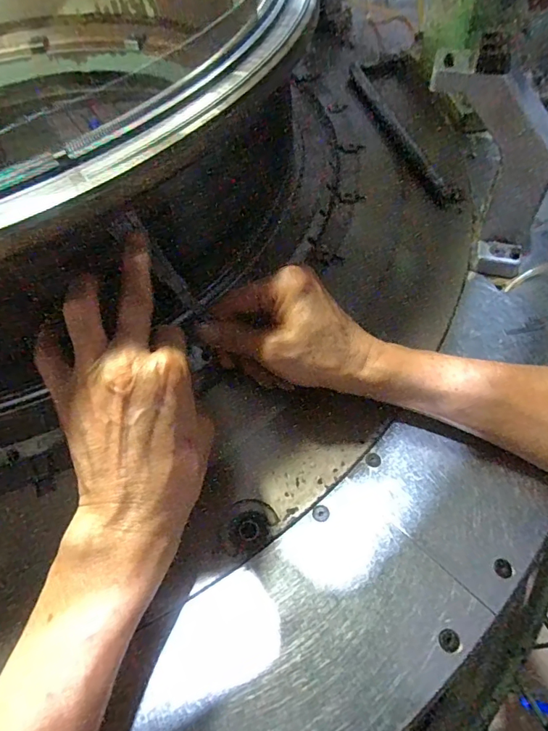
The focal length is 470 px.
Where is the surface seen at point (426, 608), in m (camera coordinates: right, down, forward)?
(0.091, 0.144, 0.278)

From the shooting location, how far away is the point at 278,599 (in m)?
0.284

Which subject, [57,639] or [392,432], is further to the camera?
[392,432]

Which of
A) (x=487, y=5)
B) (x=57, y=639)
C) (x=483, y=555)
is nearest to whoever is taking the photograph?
(x=57, y=639)

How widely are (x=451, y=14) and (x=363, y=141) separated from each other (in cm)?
15.7

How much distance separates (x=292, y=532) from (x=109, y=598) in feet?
0.400

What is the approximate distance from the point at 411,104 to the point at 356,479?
0.475m

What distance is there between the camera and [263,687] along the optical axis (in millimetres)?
259

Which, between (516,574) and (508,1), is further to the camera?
(508,1)

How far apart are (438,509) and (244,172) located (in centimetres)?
37.6

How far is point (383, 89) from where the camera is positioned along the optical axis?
595 mm

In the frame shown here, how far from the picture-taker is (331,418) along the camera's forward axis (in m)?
0.350

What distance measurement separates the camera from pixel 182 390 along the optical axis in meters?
0.268

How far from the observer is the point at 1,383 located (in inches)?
15.42

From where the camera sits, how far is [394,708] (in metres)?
0.251

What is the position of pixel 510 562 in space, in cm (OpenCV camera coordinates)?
(14.5, 12.1, 28.7)

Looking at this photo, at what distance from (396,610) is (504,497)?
10.4 centimetres

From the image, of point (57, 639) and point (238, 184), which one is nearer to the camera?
point (57, 639)

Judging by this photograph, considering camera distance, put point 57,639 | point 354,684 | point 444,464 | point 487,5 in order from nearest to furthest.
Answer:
point 57,639 < point 354,684 < point 444,464 < point 487,5

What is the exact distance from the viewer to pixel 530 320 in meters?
0.389

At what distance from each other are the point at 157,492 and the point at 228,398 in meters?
0.117

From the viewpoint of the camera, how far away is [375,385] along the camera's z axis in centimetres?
31.2

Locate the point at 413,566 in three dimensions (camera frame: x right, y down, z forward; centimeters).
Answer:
(8.7, 12.5, 29.1)
